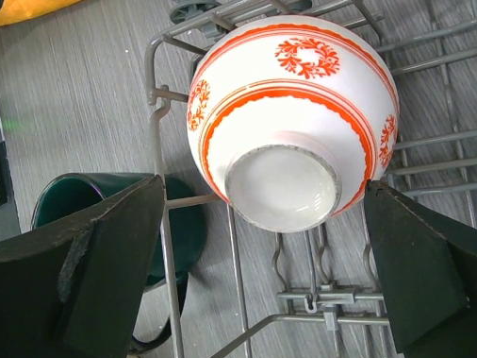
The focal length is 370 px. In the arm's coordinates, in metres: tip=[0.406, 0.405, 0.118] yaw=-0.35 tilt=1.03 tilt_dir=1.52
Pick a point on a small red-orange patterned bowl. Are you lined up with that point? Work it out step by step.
Small red-orange patterned bowl: at (292, 110)
Going straight down, the gripper lands at: (267, 187)
Offset right in the image ≈ 0.012 m
Offset up in the image ≈ 0.031 m
Image right, in the arm's axes = (cos(yaw), sin(yaw)) = (cos(-0.35), sin(-0.35)) = (0.939, -0.343)
Image up, in the arm's axes = (-sin(yaw), cos(yaw)) = (0.343, 0.939)
Move = offset right × image right + offset up × image up = 0.012 × (0.939, -0.343) + 0.031 × (0.343, 0.939) = (0.022, 0.025) m
Target = tip + move = (0.406, 0.405) + (0.022, 0.025) = (0.428, 0.430) m
Distance to move = √(0.022² + 0.025²) = 0.033 m
Lined up (within 0.02 m)? 0.033 ≥ 0.02, so no
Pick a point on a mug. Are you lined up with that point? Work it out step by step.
Mug: at (71, 193)
Going straight down, the gripper lands at: (267, 187)
Offset right in the image ≈ -0.164 m
Offset up in the image ≈ -0.008 m
Image right, in the arm's axes = (cos(yaw), sin(yaw)) = (cos(-0.35), sin(-0.35)) = (0.939, -0.343)
Image up, in the arm's axes = (-sin(yaw), cos(yaw)) = (0.343, 0.939)
Move = offset right × image right + offset up × image up = -0.164 × (0.939, -0.343) + (-0.008) × (0.343, 0.939) = (-0.157, 0.049) m
Target = tip + move = (0.406, 0.405) + (-0.157, 0.049) = (0.249, 0.454) m
Distance to move = √((-0.157)² + 0.049²) = 0.164 m
Lined up (within 0.02 m)? 0.164 ≥ 0.02, so no
